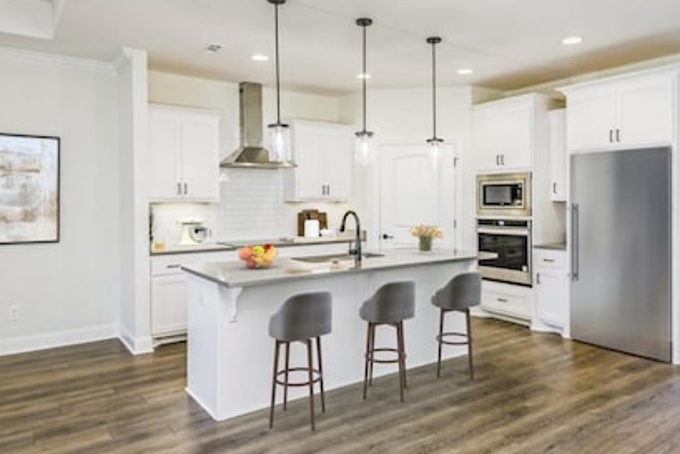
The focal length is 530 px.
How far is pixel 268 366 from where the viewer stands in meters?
3.69

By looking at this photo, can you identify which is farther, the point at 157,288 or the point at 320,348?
the point at 157,288

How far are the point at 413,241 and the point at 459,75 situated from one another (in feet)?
6.57

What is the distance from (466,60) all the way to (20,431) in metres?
4.61

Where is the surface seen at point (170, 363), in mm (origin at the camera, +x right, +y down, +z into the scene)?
(-1442, 1158, 4689)

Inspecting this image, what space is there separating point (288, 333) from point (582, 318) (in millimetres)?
3186

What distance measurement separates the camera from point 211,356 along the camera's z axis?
3569mm

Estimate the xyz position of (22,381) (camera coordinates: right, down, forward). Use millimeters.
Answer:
(-2428, 1177, 4280)

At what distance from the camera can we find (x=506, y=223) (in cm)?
577

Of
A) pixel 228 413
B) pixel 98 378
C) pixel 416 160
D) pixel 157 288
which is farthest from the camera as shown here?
pixel 416 160

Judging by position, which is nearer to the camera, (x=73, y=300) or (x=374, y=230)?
(x=73, y=300)

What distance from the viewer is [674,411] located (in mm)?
3426

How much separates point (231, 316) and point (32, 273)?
106 inches

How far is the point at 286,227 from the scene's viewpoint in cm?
659

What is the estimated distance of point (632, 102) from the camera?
4.50 metres

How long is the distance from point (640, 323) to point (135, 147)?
4791 millimetres

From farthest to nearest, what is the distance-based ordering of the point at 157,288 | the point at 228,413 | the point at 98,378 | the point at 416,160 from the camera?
the point at 416,160 → the point at 157,288 → the point at 98,378 → the point at 228,413

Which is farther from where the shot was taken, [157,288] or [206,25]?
[157,288]

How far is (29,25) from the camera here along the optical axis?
14.3 feet

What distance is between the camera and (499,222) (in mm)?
5841

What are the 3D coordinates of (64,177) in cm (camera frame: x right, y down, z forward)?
(-261, -49, 516)

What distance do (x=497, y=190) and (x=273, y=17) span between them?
10.5ft

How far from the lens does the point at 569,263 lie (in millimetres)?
5123
